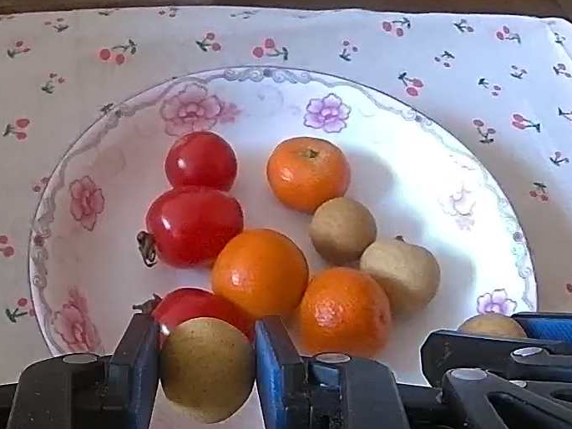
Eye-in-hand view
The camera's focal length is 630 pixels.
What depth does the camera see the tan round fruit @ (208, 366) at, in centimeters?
Approximately 13.8 centimeters.

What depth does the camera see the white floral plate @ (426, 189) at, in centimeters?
Approximately 25.9 centimeters.

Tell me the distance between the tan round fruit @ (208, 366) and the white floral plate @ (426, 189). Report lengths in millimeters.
About 157 millimeters.

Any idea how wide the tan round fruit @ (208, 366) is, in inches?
About 0.9 inches across.

